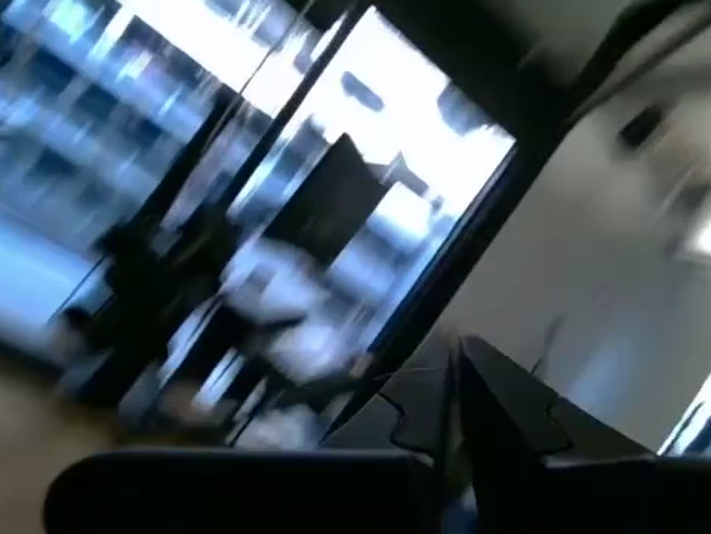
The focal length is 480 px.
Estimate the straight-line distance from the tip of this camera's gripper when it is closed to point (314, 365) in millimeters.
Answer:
1160

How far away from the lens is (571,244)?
3255 millimetres

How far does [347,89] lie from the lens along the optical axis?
3.252 m

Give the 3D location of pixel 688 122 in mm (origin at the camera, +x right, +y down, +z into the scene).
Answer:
(2162, -943, 2900)

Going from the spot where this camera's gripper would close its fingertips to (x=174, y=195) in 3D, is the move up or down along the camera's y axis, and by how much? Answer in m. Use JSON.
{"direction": "up", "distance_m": 0.207}

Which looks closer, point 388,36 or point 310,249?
point 310,249

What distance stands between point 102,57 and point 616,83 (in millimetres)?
3214

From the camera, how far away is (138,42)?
312.2 cm

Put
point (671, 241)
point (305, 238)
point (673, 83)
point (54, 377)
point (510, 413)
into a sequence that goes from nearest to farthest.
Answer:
point (510, 413), point (54, 377), point (305, 238), point (673, 83), point (671, 241)

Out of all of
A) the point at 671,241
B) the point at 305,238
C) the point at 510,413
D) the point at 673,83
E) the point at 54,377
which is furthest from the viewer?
the point at 671,241

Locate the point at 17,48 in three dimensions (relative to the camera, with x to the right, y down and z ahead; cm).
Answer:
(-194.7, -126.5, 298.7)

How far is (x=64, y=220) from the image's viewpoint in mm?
2928

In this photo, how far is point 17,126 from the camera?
9.338 ft

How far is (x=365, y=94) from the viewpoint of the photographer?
325.3 centimetres

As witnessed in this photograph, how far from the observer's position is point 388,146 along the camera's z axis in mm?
3277

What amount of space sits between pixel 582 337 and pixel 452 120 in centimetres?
179.6

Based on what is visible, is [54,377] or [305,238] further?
[305,238]

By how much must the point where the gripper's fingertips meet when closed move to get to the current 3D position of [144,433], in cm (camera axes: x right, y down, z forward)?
(-34.1, 23.4, 65.4)

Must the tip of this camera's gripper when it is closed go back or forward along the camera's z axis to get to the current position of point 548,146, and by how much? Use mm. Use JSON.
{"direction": "forward", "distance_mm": 680}

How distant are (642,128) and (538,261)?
111.6 cm

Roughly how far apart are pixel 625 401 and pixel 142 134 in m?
3.707

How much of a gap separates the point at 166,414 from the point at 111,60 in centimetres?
300.9

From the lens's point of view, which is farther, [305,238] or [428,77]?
[428,77]

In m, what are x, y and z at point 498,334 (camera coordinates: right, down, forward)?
(1.043, 0.492, 3.403)

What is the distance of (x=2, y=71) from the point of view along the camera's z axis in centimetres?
296.1

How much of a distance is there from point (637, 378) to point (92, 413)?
3.462m

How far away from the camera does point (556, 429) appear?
6.1cm
